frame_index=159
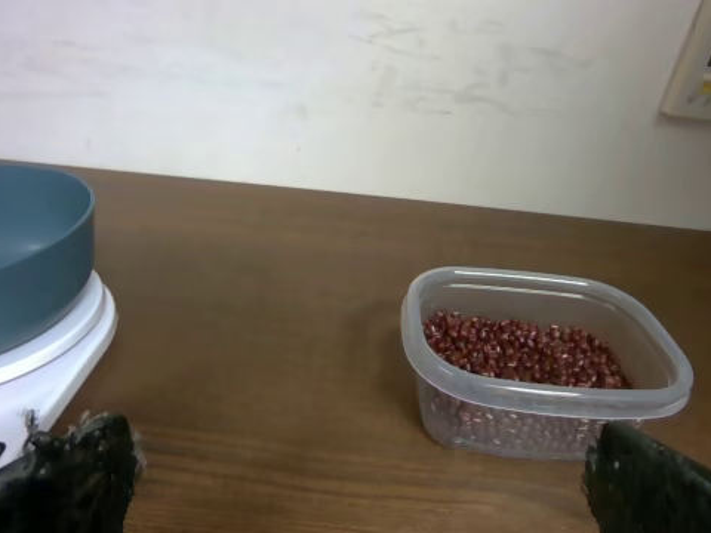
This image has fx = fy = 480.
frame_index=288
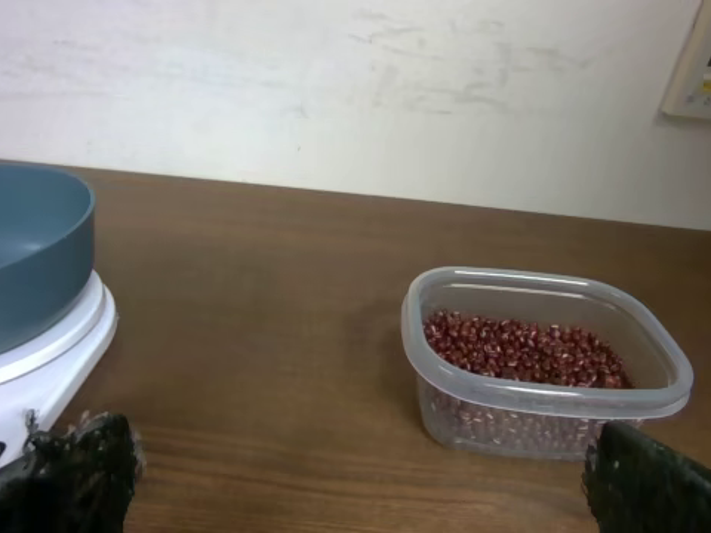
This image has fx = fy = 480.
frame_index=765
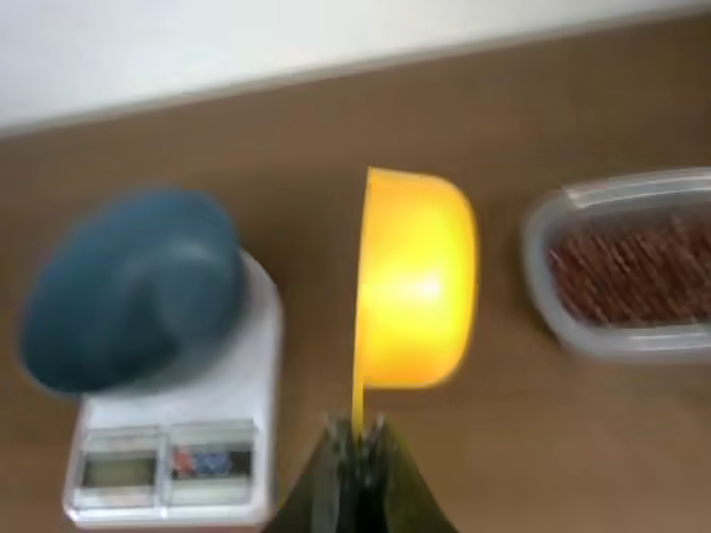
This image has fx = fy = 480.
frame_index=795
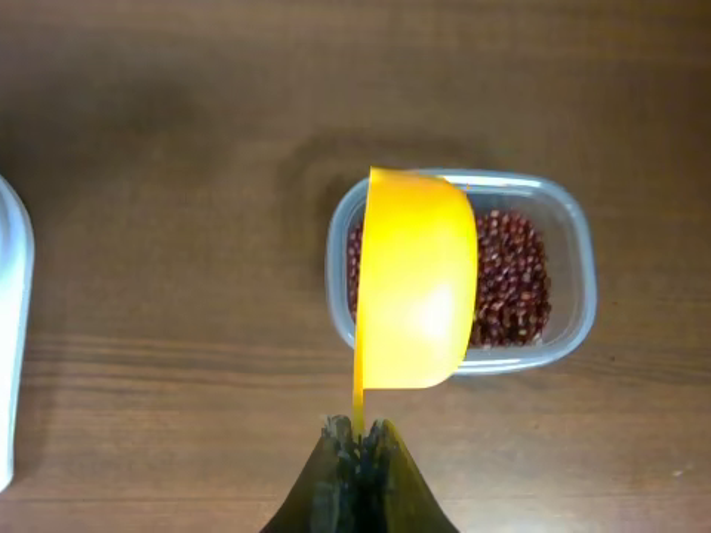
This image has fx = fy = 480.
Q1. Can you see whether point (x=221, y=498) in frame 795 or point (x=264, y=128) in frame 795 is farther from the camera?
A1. Point (x=264, y=128) in frame 795

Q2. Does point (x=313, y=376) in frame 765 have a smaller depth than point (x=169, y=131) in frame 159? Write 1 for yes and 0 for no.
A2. 1

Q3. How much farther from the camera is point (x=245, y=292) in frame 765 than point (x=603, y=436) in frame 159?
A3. 10.0 inches

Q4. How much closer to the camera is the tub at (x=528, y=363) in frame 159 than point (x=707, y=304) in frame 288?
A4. 6.4 inches

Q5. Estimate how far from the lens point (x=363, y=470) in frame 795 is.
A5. 3.1 inches

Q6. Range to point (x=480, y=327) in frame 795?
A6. 12.0 inches

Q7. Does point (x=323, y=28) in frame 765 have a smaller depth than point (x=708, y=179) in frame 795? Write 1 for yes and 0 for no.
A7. 0

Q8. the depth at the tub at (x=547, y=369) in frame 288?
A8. 11.8 inches

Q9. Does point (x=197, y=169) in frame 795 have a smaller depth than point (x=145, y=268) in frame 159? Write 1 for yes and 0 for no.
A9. 1

